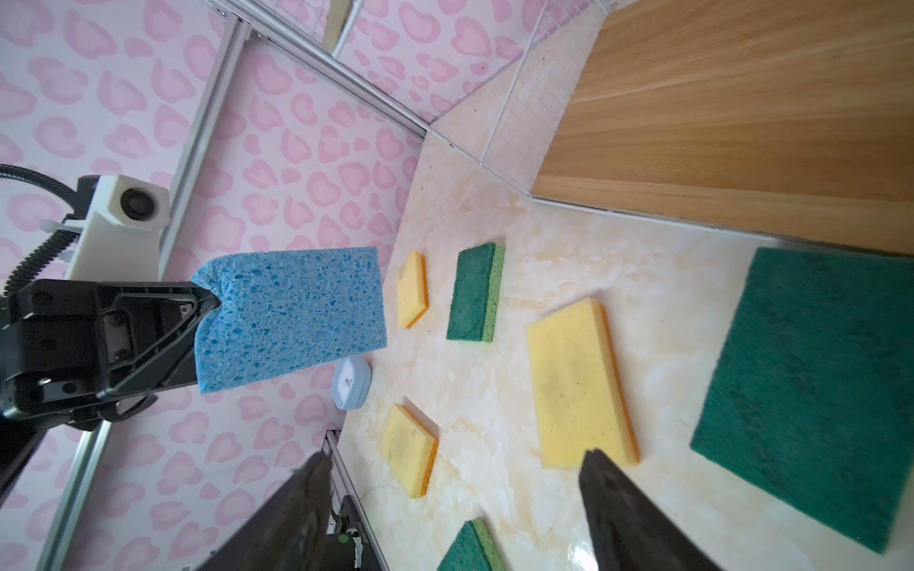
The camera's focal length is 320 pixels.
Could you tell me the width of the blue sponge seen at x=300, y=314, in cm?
~7.4 centimetres
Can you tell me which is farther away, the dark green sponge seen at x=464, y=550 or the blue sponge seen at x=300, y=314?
the dark green sponge
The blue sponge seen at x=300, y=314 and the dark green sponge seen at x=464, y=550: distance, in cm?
~25.6 centimetres
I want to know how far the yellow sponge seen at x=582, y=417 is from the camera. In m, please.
~0.239 metres
